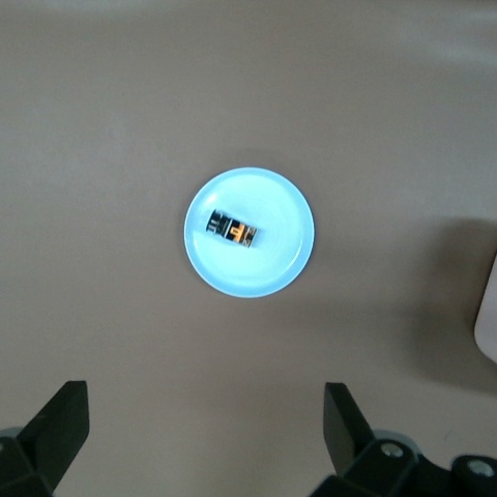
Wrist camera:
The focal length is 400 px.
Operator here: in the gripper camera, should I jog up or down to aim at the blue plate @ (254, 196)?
Up.
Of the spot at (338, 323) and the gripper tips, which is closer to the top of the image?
The spot at (338, 323).
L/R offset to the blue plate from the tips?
1.7 inches right.
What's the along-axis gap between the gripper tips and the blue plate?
~17.0 inches.
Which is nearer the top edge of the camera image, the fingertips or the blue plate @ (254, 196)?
The blue plate @ (254, 196).
